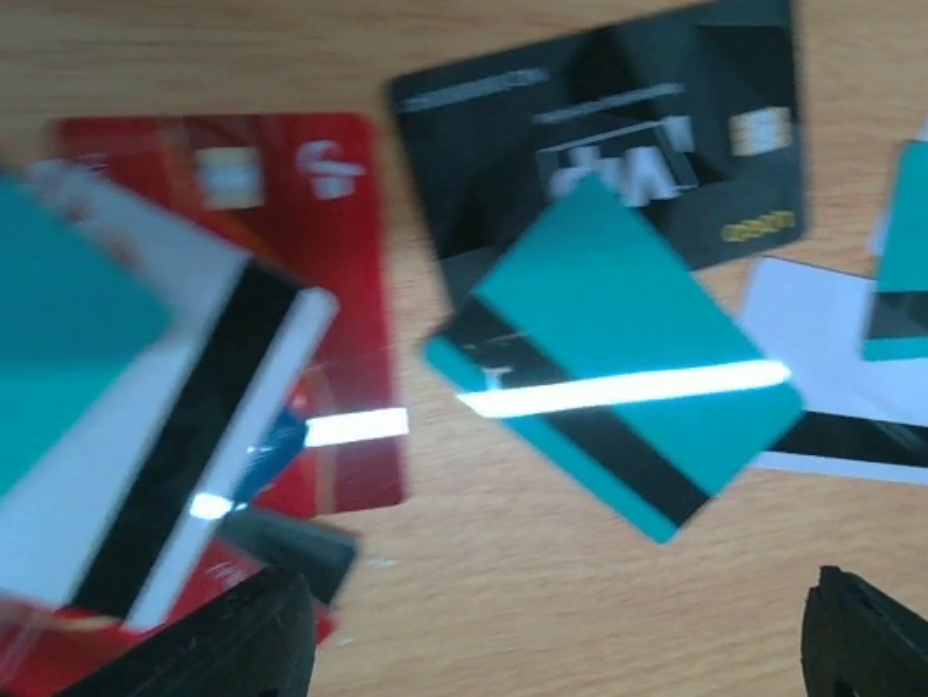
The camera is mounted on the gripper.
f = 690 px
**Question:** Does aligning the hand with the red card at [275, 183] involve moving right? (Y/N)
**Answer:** N.

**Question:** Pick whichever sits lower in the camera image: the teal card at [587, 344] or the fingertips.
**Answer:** The fingertips.

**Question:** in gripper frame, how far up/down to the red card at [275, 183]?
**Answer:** 4.7 cm up.

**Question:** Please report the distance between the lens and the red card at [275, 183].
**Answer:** Around 12.7 cm.

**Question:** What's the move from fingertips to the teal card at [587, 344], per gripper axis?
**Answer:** 0.6 cm to the right / 0.9 cm up / 7.1 cm forward.

